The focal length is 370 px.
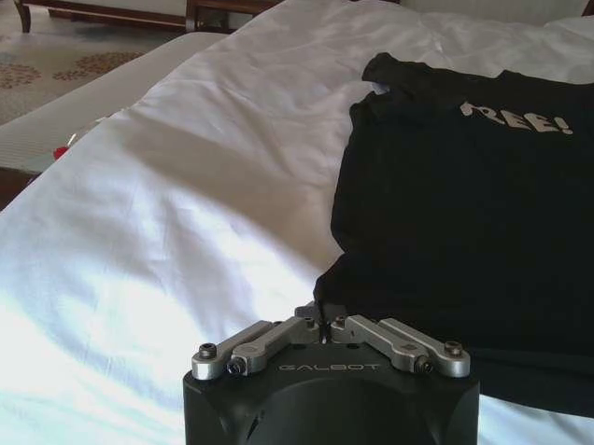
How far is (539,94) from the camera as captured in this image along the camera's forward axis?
643 mm

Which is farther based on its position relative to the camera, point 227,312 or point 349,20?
point 349,20

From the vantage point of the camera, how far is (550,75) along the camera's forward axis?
772mm

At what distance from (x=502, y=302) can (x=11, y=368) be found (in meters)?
0.311

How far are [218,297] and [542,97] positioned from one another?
670 mm

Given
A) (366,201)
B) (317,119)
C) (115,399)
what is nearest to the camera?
(115,399)

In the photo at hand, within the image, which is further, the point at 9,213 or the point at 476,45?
the point at 476,45

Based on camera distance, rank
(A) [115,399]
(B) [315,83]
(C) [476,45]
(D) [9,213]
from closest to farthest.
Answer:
(A) [115,399] < (D) [9,213] < (B) [315,83] < (C) [476,45]

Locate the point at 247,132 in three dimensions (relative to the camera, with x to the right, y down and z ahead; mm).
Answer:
(-56, -102, 418)

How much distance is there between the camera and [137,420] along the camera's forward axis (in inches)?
8.75

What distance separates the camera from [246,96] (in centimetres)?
47.4

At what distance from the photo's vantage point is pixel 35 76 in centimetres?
230.4

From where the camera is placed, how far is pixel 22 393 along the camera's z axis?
0.213 meters

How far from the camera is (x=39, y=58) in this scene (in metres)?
2.589

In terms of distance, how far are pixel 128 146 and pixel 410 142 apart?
30.7 centimetres

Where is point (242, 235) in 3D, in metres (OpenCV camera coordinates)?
(-0.039, 0.009, 0.266)

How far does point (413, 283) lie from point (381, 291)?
0.025 meters

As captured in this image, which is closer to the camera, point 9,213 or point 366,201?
point 9,213

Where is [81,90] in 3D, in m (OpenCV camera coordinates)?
(-0.575, -0.352, 0.982)

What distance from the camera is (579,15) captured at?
3.043 metres

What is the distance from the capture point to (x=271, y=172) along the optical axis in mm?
369

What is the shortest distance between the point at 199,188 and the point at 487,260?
23.4 cm

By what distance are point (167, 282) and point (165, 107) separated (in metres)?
0.247
